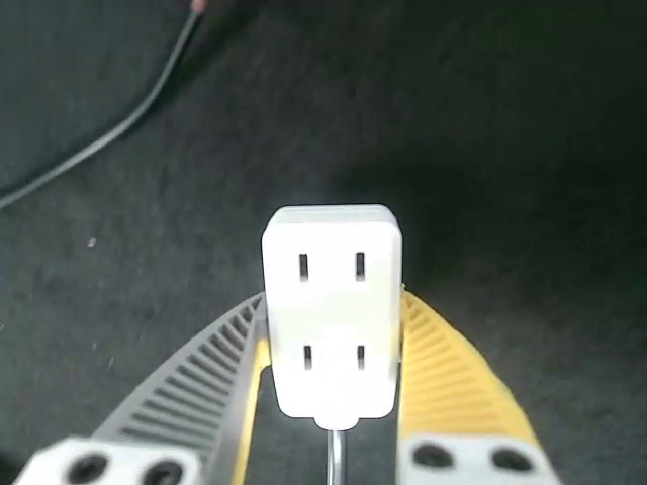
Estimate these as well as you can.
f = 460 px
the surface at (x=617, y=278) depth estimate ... 0.114 m
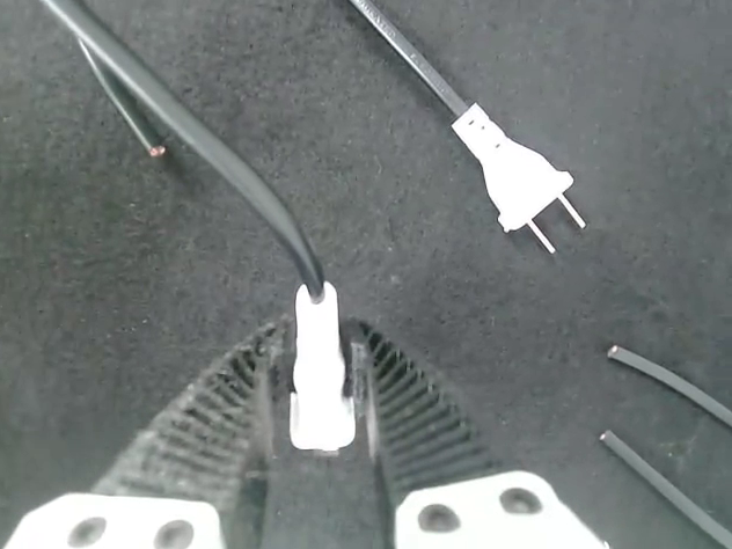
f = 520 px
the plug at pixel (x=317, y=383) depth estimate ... 0.116 m
